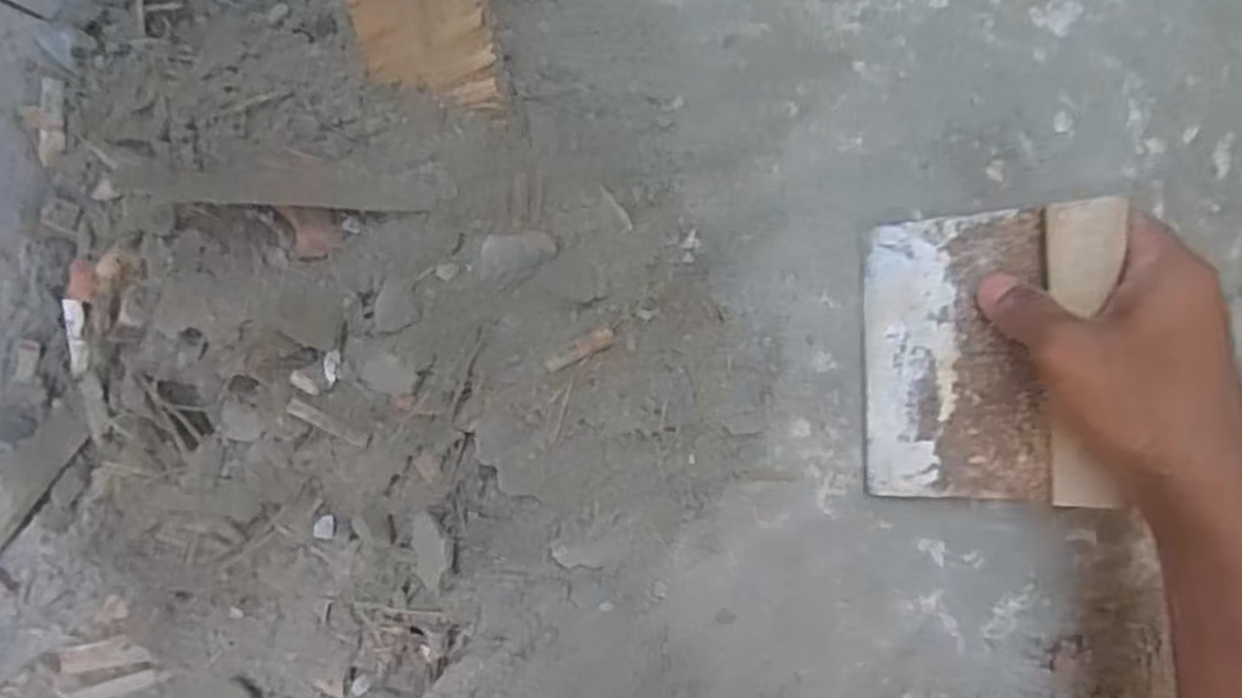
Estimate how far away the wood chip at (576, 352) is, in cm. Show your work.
Edge pixels: (545, 365), (614, 333)
Physical size: about 3.4 cm
Apparent size = sqrt((614 - 545)^2 + (365 - 333)^2) = 76 px
Focal length: about 900 px
Distance from the camera = focal length * physical size / apparent size = 900 * 3.4 / 76 = 40.3 cm
